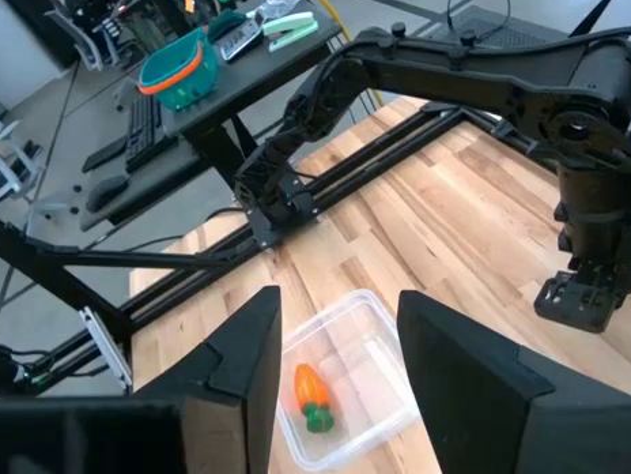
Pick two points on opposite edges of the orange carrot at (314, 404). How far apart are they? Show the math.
Real size ≈ 8.6 cm
Edge pixels: (304, 364), (321, 432)
Size in the image = sqrt((321 - 304)^2 + (432 - 364)^2) = 70 px
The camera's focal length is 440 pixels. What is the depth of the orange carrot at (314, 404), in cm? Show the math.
Depth = focal length * real size / size in the image = 440 * 8.6 / 70 = 54.1 cm
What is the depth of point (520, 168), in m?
0.657
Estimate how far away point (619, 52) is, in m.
0.311
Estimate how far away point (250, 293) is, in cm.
74.8
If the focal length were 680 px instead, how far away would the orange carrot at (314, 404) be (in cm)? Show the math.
Depth = focal length * real size / size in the image = 680 * 8.6 / 70 = 83.5 cm
